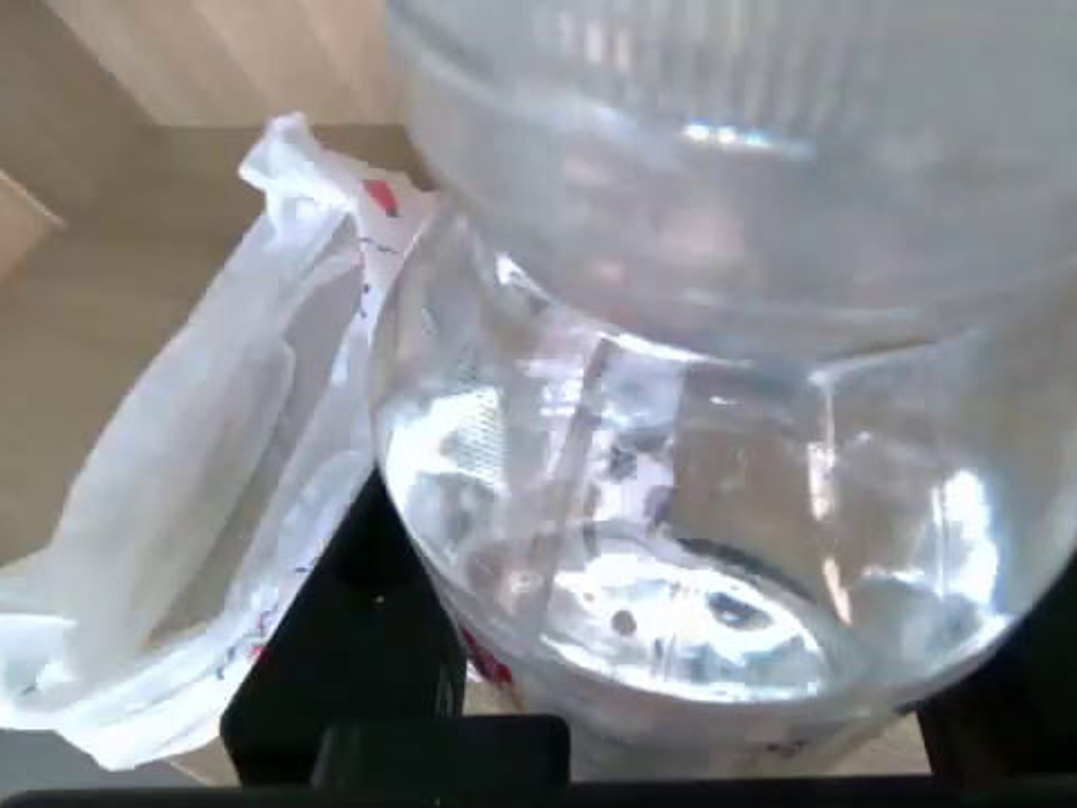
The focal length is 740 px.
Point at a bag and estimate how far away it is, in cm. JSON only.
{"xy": [250, 472], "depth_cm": 43.7}
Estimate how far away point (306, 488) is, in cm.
34.6
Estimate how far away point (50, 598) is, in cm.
31.3
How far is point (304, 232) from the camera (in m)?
0.459
